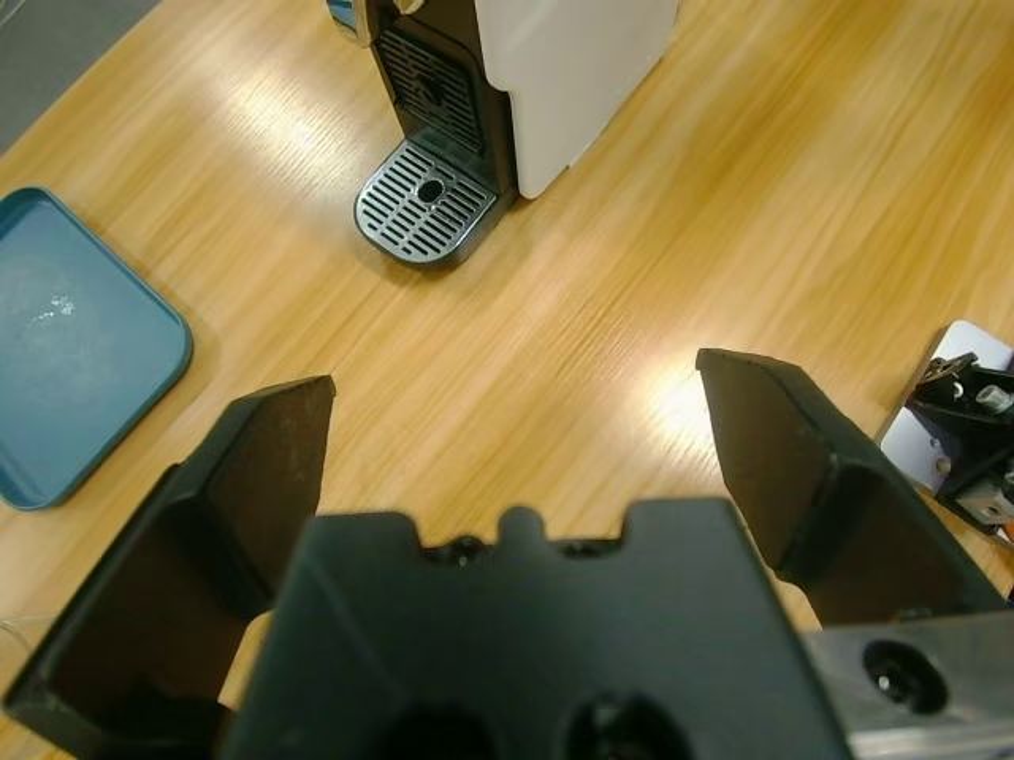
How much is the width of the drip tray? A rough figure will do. roughly 87 millimetres
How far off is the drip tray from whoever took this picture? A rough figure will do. roughly 318 millimetres
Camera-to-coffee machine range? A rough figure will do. roughly 233 millimetres
